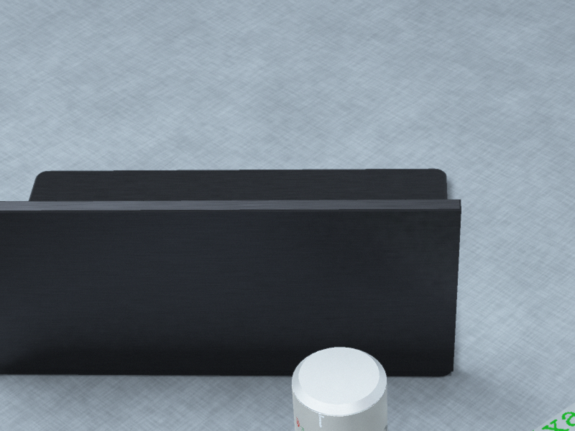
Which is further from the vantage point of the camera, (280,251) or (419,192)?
(419,192)

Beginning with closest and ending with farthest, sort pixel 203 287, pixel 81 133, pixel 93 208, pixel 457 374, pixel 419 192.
1. pixel 93 208
2. pixel 203 287
3. pixel 457 374
4. pixel 419 192
5. pixel 81 133

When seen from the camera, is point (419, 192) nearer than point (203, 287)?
No

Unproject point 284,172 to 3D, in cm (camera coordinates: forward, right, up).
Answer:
(120.0, -0.2, 3.4)

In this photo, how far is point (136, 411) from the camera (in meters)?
1.021

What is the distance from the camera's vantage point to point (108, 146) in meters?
1.259

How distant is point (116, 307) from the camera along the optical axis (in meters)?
0.966

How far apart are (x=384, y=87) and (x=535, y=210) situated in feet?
0.674

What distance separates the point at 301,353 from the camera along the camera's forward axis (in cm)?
101.1

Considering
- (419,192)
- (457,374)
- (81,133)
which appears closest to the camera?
(457,374)

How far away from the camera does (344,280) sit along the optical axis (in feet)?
3.040

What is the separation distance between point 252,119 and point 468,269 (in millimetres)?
259

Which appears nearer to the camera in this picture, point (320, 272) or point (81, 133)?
point (320, 272)

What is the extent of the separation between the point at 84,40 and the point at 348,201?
1.938ft

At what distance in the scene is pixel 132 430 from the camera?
1007 mm

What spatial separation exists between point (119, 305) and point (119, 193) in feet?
0.780

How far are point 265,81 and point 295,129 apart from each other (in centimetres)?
7.8

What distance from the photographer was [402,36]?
4.487 feet

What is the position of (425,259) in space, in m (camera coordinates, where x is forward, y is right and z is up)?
(0.902, 0.081, -0.026)

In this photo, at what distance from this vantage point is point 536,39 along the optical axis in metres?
1.351

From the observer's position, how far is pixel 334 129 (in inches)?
49.65

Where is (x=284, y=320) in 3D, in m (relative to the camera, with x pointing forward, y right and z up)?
(0.972, -0.002, -0.067)

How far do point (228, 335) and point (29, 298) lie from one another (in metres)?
0.131
